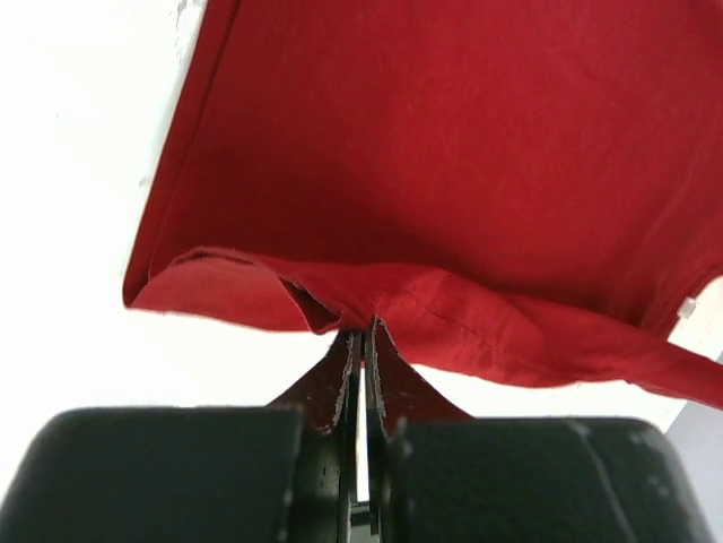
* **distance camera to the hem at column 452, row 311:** 32.0cm
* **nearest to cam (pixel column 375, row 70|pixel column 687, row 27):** Pixel column 375, row 70
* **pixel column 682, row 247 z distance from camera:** 48.0cm
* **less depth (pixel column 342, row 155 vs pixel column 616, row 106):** Pixel column 342, row 155
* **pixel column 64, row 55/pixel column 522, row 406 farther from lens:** Pixel column 522, row 406
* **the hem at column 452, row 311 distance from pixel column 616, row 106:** 20.6cm
